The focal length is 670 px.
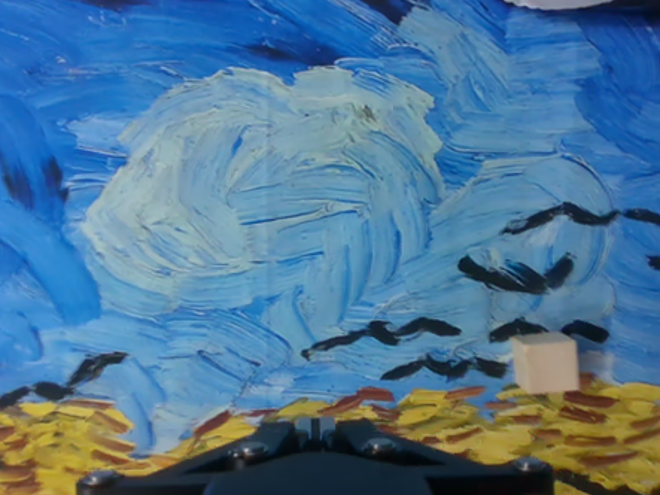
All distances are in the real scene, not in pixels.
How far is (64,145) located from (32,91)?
38 mm

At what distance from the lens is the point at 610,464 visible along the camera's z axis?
429mm

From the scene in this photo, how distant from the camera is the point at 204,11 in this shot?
41.4cm

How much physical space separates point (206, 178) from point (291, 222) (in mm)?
60

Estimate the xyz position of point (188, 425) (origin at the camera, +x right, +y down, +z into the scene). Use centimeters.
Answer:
(-9.0, 11.3, 42.7)

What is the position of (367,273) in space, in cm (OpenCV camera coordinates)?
(2.3, 1.6, 42.2)

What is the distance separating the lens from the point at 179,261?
422 mm

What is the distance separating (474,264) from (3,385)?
1.002ft

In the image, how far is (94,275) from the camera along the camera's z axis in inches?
16.64

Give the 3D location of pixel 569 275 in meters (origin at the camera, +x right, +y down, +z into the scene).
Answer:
(0.150, 0.017, 0.422)

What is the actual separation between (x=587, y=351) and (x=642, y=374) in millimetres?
38

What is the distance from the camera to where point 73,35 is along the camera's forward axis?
415 millimetres

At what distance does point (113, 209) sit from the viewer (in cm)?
42.1

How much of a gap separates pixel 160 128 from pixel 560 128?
0.248 metres

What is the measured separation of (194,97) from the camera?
16.42 inches

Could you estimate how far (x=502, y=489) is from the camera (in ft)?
0.364

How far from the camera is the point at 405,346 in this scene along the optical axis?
42.5 cm

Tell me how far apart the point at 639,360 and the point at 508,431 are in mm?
93
